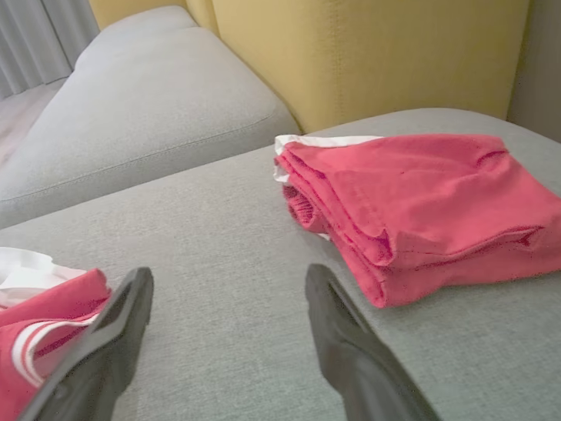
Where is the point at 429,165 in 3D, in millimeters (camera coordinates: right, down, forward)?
(102, -31, 283)

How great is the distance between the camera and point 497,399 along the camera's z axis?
184mm

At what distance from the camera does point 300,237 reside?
29.0 cm

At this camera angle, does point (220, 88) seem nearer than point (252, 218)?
No

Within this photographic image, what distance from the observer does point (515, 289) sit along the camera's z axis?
0.767ft

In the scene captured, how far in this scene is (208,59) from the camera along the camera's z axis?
94.5 centimetres

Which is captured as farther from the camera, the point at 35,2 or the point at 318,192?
the point at 35,2

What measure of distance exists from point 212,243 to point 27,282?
0.137m

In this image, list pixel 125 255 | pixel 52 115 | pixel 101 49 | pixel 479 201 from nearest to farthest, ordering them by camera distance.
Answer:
pixel 479 201, pixel 125 255, pixel 52 115, pixel 101 49

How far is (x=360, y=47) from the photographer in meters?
0.552

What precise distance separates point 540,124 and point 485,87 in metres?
0.103

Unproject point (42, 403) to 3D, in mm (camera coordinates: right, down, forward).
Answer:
(-41, 34, 58)

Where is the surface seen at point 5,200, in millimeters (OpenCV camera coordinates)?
(-459, -20, 576)

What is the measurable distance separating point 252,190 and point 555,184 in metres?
0.240

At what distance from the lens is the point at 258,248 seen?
285mm

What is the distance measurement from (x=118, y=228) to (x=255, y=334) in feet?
0.625

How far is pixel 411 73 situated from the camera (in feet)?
1.900

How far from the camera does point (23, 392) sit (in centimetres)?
17.0

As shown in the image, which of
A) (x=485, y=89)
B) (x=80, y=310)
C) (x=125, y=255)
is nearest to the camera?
(x=80, y=310)

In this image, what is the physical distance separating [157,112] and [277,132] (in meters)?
0.221

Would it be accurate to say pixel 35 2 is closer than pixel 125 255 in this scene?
No

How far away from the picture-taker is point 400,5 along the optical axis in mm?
530

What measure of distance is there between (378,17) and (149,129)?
0.376 m
